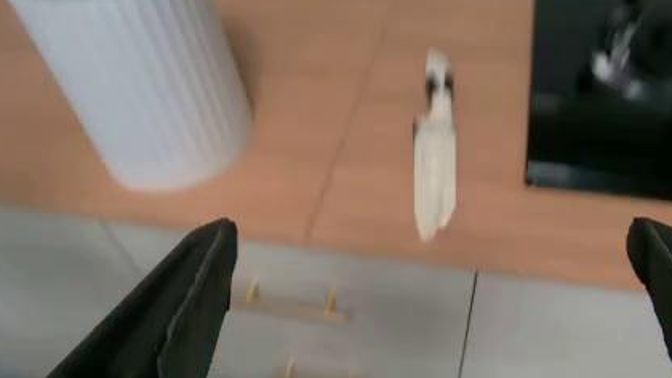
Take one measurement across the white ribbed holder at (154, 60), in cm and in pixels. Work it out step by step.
Actual size ≈ 14.4 cm
Endpoints: (66, 96), (222, 33)
Size in pixels = sqrt((222 - 66)^2 + (96 - 33)^2) = 168 px
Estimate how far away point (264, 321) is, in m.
0.692
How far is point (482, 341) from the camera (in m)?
0.628
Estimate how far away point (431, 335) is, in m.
0.643
